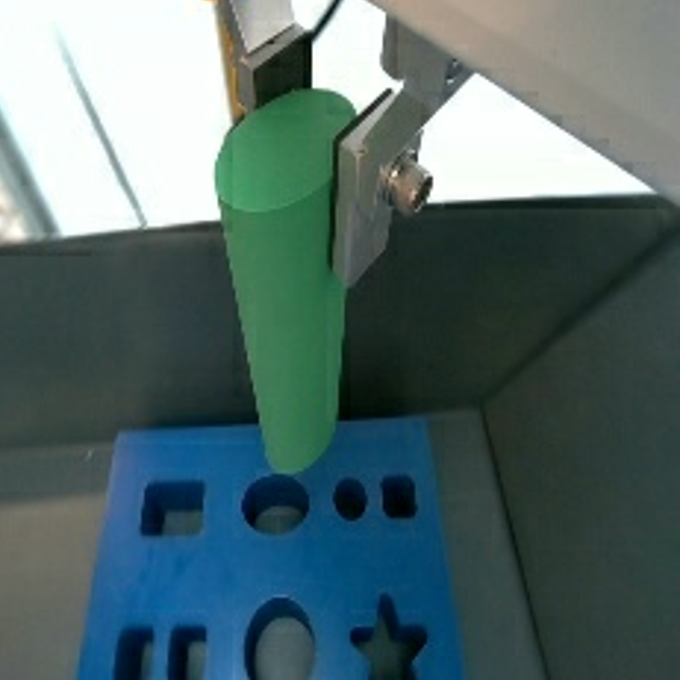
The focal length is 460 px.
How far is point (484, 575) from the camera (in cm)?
33.2
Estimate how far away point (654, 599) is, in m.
0.266
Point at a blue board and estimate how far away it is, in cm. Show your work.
Pixel: (183, 563)
Endpoints: (101, 549), (443, 549)
Apparent size = 443 - 101 = 342 px
Physical size: about 22.5 cm
Depth = focal length * physical size / apparent size = 460 * 22.5 / 342 = 30.3 cm
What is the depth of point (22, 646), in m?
0.325
